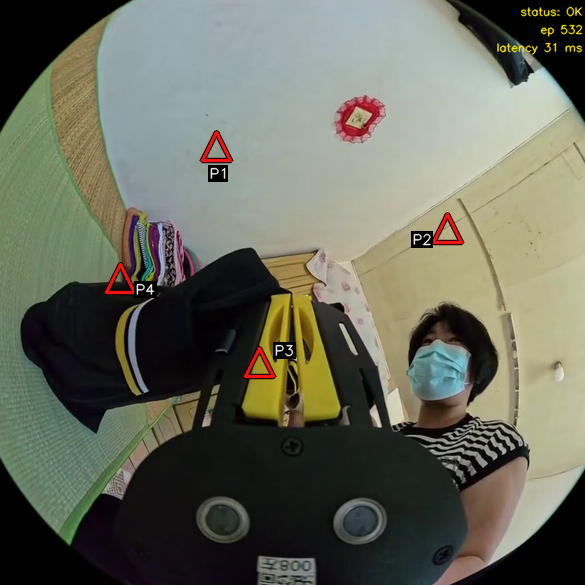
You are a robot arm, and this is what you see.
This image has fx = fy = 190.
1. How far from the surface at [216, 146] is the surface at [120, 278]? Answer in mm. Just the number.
632
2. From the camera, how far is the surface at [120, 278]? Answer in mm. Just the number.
565
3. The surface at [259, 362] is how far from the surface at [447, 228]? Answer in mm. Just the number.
2260
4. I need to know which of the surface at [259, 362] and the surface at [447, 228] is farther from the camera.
surface at [447, 228]
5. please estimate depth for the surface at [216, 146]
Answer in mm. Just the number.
591
